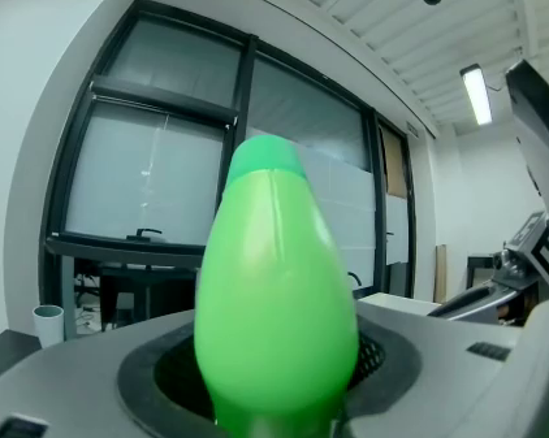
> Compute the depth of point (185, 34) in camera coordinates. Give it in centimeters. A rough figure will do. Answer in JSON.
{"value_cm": 99}
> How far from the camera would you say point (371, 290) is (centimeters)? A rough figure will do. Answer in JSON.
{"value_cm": 192}
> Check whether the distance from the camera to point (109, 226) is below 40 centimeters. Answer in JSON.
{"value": false}
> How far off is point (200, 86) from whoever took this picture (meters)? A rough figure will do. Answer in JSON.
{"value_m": 1.07}
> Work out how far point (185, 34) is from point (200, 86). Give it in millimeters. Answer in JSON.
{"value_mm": 509}
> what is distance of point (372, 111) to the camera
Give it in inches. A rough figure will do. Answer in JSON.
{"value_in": 78}
